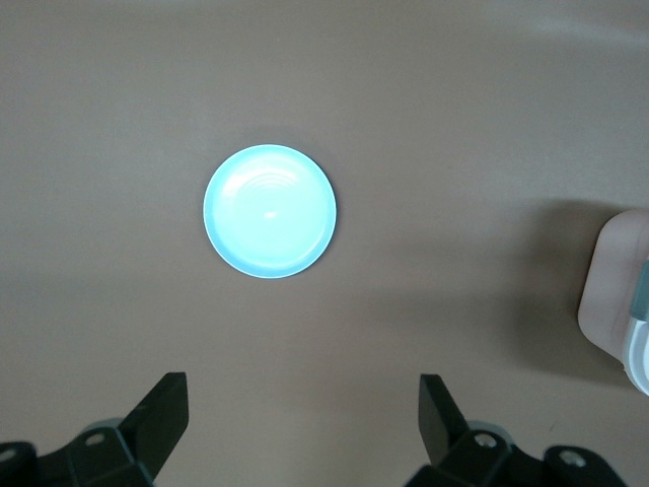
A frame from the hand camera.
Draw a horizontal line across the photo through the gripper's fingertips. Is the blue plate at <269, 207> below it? No.
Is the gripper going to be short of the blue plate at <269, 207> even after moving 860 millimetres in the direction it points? No.
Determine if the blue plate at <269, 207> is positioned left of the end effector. Yes.
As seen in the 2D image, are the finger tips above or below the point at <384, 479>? Above.
